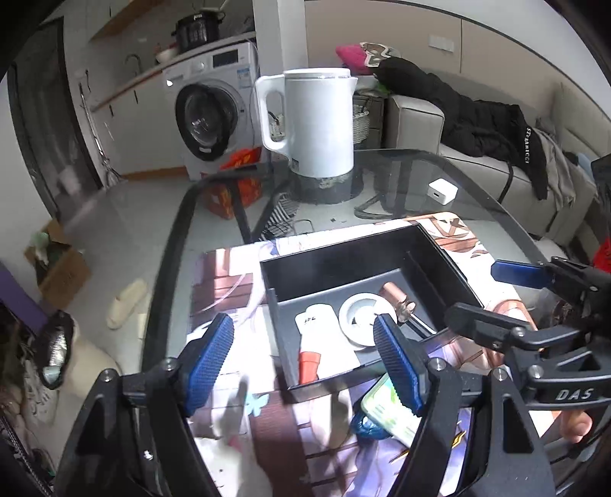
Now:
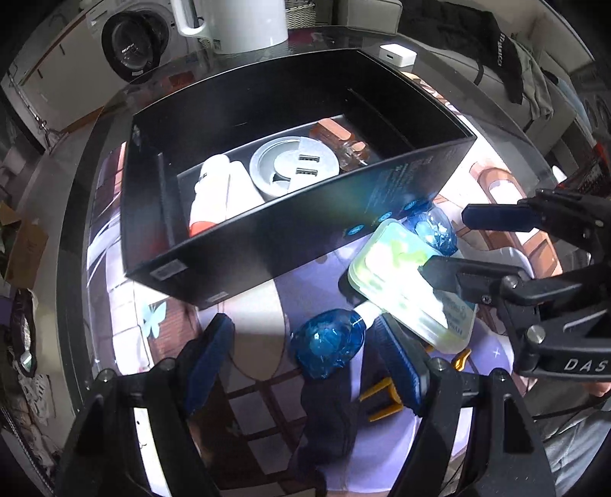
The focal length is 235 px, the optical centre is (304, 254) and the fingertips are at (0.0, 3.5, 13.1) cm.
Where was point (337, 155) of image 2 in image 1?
[396, 312]
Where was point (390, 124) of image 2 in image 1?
[433, 287]
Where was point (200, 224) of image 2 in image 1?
[308, 355]
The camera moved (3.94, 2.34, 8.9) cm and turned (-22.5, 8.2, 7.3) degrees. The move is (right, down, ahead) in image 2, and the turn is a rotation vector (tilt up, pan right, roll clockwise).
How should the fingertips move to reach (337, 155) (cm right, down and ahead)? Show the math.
Match in image 1: (396, 312)
Lens distortion: too large to triangulate
Estimated depth: about 15.0 cm
Right of the camera: about 2.3 cm
Down from the camera: about -6.8 cm
From the fingertips = (right, down, depth) - fingertips = (2.3, -6.8, 15.0) - (0.0, 3.5, 13.1) = (2.3, -10.3, 1.9) cm
Would the fingertips close on that exact spot? no
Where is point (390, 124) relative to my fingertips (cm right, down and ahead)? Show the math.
Match in image 1: (433, 287)
Lens distortion: too large to triangulate
Estimated depth: about 14.7 cm
Right of the camera: about 6.4 cm
Down from the camera: about -9.7 cm
From the fingertips = (right, down, depth) - fingertips = (6.4, -9.7, 14.7) - (0.0, 3.5, 13.1) = (6.4, -13.2, 1.6) cm
Would the fingertips close on that exact spot? no
